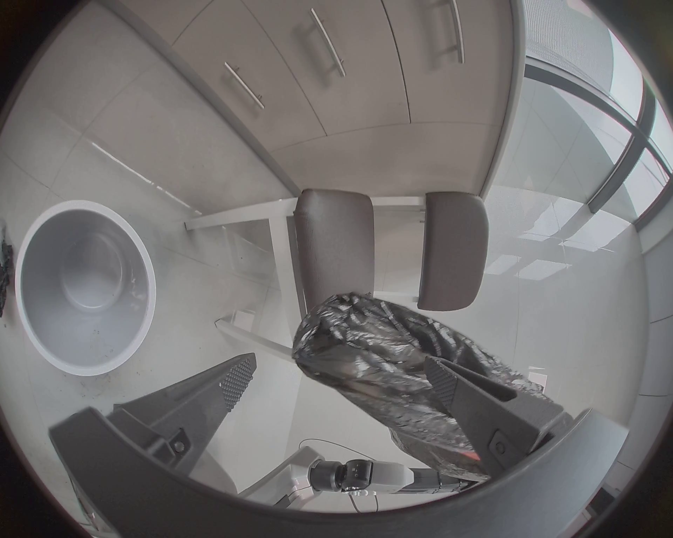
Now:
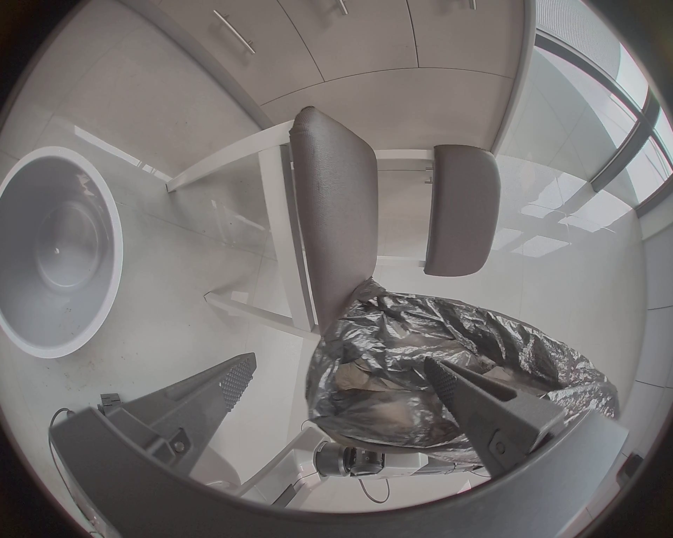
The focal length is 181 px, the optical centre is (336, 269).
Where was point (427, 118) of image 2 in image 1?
[419, 167]
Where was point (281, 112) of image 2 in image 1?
[289, 159]
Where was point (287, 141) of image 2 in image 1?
[292, 216]
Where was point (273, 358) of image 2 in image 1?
[274, 382]
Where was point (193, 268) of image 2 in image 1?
[206, 298]
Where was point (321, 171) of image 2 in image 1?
[318, 246]
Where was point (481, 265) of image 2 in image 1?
[471, 300]
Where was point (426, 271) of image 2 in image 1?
[419, 306]
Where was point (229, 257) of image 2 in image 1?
[239, 288]
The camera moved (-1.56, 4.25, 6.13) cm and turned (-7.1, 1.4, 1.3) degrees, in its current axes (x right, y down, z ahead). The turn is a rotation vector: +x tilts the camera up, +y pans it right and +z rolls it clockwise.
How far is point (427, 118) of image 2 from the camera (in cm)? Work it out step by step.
In image 1: (419, 167)
Lens distortion: too large to triangulate
Estimated depth ≈ 36.5 cm
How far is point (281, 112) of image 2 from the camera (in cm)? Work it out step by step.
In image 1: (289, 159)
Lens distortion: too large to triangulate
Estimated depth ≈ 43.5 cm
